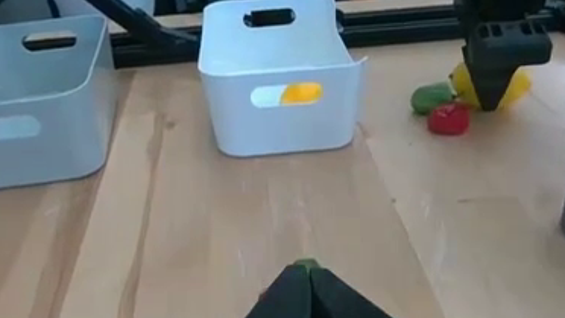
- Quick one: the spot at 298,159 nearer the lens than the spot at 246,265? True or false?
- false
- How far back from the lens is the spot at 351,54? A rough figure will do.
- approximately 24 in
- Measured from the camera, is the spot at 307,19 farther than the spot at 427,198? True or false?
- true
- Who is nearer to the camera, the spot at 53,166 or the spot at 70,64?
- the spot at 53,166
- How far apart are the spot at 246,265 and the spot at 307,19 in real space, point to point? A rough figure will do.
- approximately 12 in
- How far is it from the spot at 351,54 over to the spot at 427,198? A rough figure will do.
- approximately 11 in
- Now find how far the spot at 70,64 is from the spot at 298,159. A rough figure will do.
- approximately 11 in
